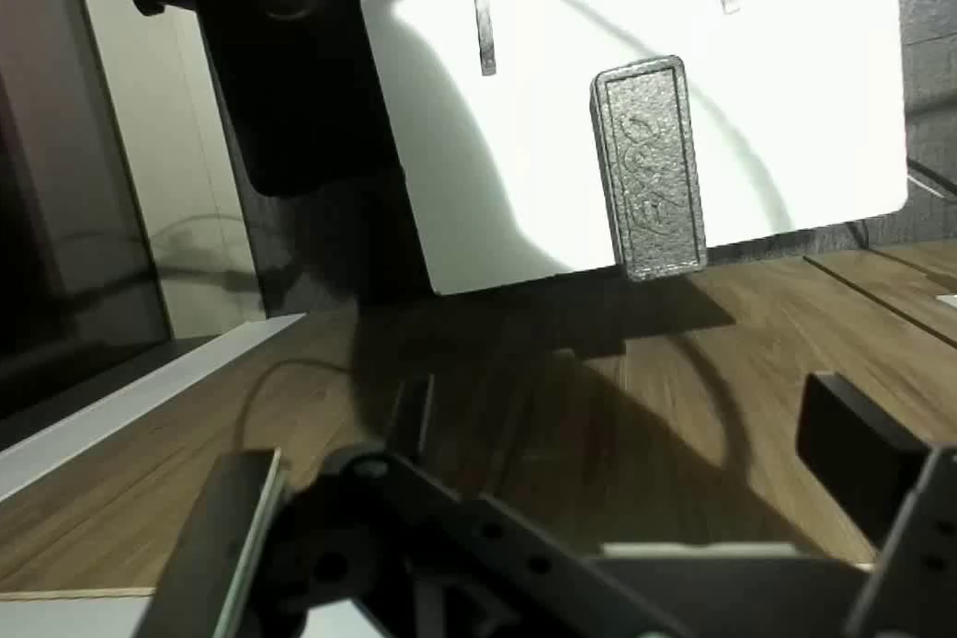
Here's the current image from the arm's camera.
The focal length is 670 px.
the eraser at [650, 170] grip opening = 0.057 m
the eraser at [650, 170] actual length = 0.131 m
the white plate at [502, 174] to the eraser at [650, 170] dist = 0.093 m
